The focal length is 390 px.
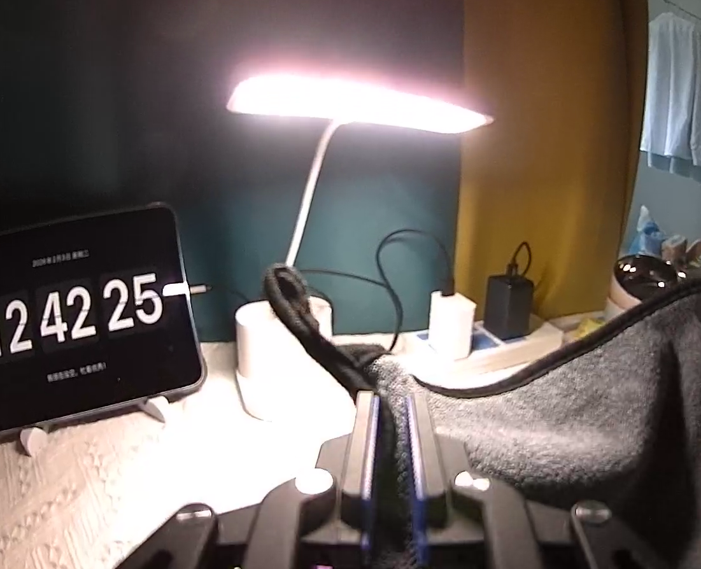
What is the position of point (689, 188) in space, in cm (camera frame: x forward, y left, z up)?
(134.4, -165.4, 52.4)

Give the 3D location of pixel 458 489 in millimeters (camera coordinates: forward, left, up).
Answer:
(72, -22, -43)

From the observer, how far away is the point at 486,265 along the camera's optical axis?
462 mm

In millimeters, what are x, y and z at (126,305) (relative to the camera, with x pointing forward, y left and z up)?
(320, 210, -16)

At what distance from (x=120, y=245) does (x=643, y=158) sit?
2.248 meters

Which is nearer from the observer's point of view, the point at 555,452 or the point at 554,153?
the point at 555,452

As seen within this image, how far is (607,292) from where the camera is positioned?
1.571 feet

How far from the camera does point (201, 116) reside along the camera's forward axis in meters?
0.335

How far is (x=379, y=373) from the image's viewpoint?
0.142 m

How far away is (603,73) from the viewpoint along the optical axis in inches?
13.33

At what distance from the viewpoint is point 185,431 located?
0.296 meters

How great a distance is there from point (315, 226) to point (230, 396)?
0.185 metres

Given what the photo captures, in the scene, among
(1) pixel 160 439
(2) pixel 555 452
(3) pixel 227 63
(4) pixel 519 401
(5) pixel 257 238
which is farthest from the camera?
(5) pixel 257 238

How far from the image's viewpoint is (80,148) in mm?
307

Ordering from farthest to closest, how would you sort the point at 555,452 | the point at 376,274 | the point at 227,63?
the point at 376,274 > the point at 227,63 > the point at 555,452

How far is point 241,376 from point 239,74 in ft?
0.955

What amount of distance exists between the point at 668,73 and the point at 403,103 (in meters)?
1.959

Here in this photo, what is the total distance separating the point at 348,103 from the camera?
0.211 meters

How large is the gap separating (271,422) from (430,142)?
1.023ft

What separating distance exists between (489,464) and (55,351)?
35.4 cm

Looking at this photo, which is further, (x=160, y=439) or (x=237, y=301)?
(x=237, y=301)

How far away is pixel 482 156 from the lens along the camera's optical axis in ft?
1.335

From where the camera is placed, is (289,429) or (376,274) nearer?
(289,429)
